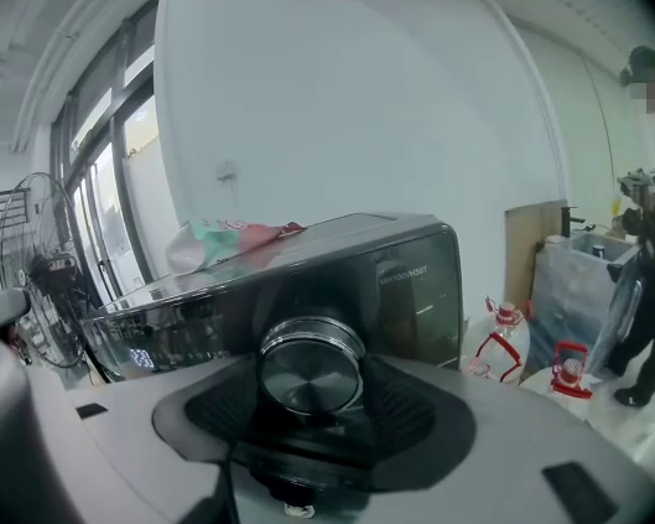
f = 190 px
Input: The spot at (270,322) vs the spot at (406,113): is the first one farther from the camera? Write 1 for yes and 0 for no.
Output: 0
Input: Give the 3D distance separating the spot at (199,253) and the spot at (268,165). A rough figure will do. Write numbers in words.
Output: seventy-five centimetres
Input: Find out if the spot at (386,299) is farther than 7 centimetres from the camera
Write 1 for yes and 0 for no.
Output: 1
